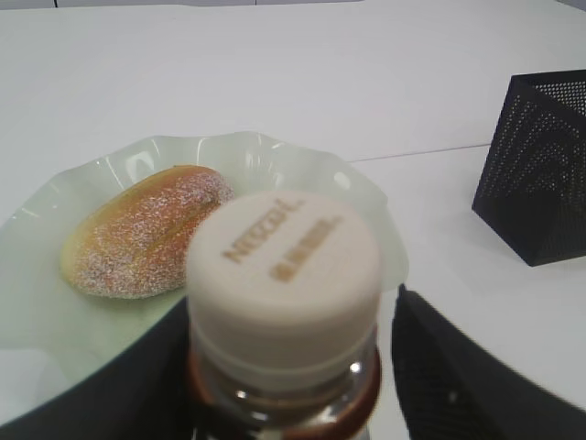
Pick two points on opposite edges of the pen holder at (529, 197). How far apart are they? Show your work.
Physical size ~ 12.8 cm
Opposite edges: (529, 74), (529, 265)
Size in the image = 265 - 74 = 191 px
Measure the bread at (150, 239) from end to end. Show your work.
Physical size ~ 10.3 cm
Opposite edges: (78, 290), (228, 186)
Size in the image = sqrt((228 - 78)**2 + (290 - 186)**2) = 183 px
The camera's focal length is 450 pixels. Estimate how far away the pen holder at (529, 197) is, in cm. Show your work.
Depth = focal length * physical size / size in the image = 450 * 12.8 / 191 = 30.2 cm
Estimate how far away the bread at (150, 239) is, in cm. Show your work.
Depth = focal length * physical size / size in the image = 450 * 10.3 / 183 = 25.3 cm
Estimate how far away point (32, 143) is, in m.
0.432
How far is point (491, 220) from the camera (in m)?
0.342
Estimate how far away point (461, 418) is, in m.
0.077
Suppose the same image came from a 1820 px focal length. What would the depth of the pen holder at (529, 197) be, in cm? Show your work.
Depth = focal length * physical size / size in the image = 1820 * 12.8 / 191 = 122.0 cm
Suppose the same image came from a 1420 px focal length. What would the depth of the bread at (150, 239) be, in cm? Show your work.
Depth = focal length * physical size / size in the image = 1420 * 10.3 / 183 = 79.9 cm
